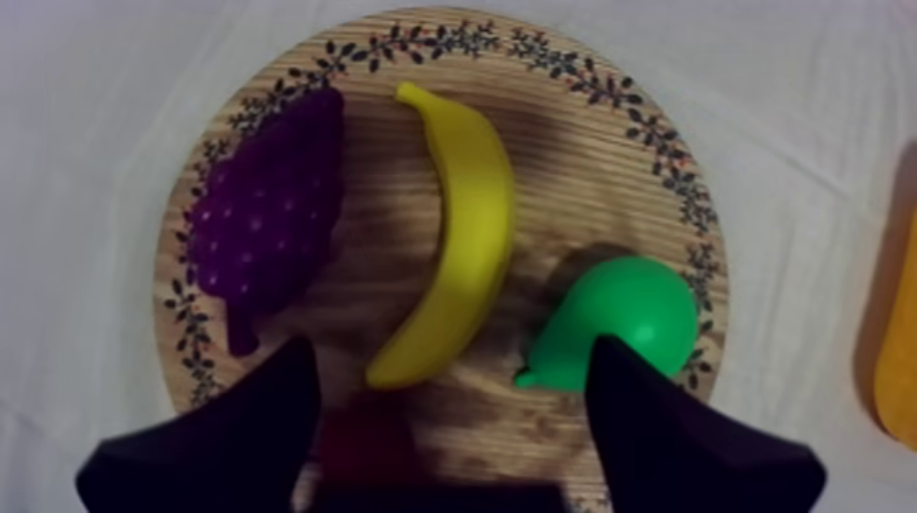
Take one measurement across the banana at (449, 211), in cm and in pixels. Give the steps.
Real size ≈ 12.8 cm
Opposite edges: (432, 375), (461, 103)
Size in the image = √((461 - 432)² + (375 - 103)²) = 274 px
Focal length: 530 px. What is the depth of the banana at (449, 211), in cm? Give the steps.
Distance from the camera = focal length × real size / size in the image = 530 × 12.8 / 274 = 24.8 cm
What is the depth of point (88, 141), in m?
0.252
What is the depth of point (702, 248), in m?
0.265
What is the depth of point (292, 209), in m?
0.218
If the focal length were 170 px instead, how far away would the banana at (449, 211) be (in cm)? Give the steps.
Distance from the camera = focal length × real size / size in the image = 170 × 12.8 / 274 = 7.9 cm
